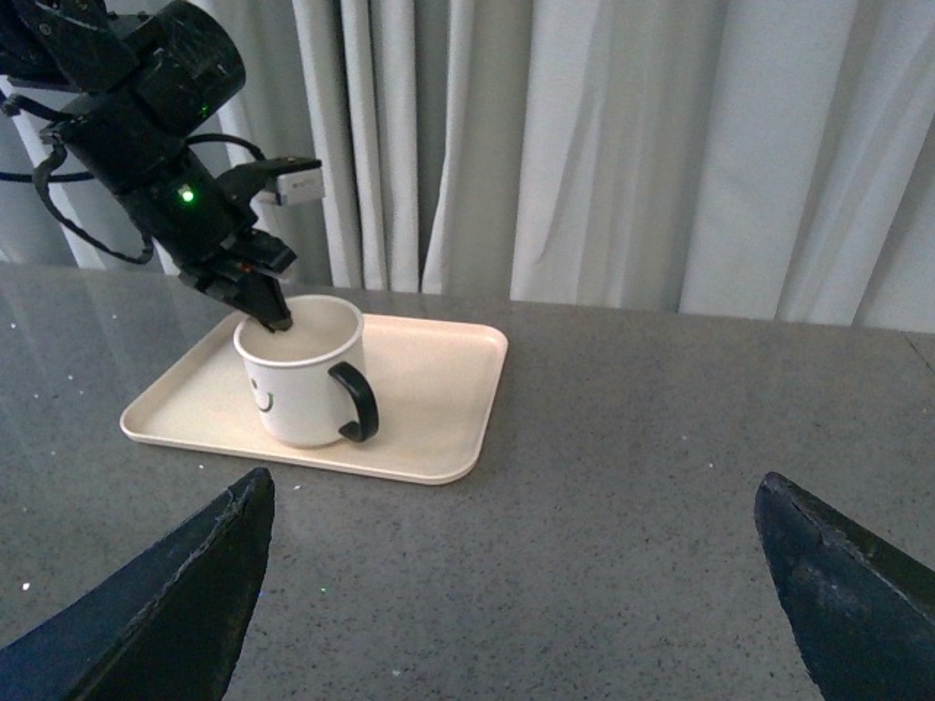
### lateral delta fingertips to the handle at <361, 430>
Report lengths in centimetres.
left by 8.9

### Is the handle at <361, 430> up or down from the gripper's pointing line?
down

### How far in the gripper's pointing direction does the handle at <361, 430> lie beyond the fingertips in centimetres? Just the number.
27.7

